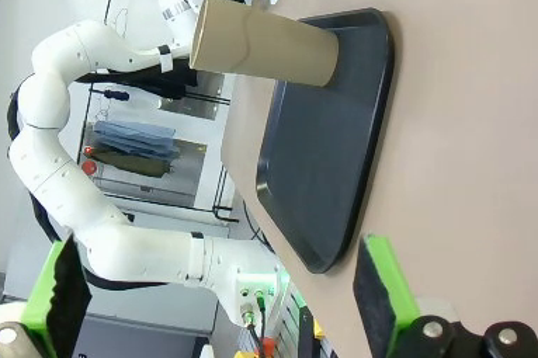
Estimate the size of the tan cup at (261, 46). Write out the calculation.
Real span ~ 15.9 cm
Edges: (195, 30), (334, 64)
Span in the image = sqrt((334 - 195)**2 + (64 - 30)**2) = 143 px
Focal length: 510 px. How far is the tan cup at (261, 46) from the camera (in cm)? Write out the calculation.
Distance = focal length * real span / span in the image = 510 * 15.9 / 143 = 56.7 cm
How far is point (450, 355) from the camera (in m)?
0.086
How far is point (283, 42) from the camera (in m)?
0.543
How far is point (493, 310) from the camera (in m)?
0.243
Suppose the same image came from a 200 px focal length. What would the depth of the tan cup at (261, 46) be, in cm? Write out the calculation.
Distance = focal length * real span / span in the image = 200 * 15.9 / 143 = 22.2 cm
